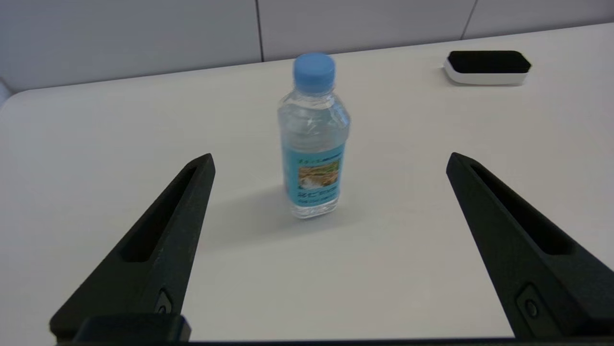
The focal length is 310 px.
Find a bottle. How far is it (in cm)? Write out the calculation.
Position in the image: (312, 114)
Edge pixels: (281, 138), (348, 131)
Size in the image = √((348 − 281)² + (138 − 131)²) = 67 px
Actual size ≈ 5.8 cm
Distance from the camera = focal length × actual size / size in the image = 310 × 5.8 / 67 = 26.8 cm
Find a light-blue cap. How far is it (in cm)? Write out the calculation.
Position in the image: (314, 64)
Edge pixels: (293, 73), (335, 73)
Size in the image = 335 − 293 = 42 px
Actual size ≈ 3.1 cm
Distance from the camera = focal length × actual size / size in the image = 310 × 3.1 / 42 = 22.9 cm
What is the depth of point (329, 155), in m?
0.274
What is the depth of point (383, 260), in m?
0.318
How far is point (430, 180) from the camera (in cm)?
38.5
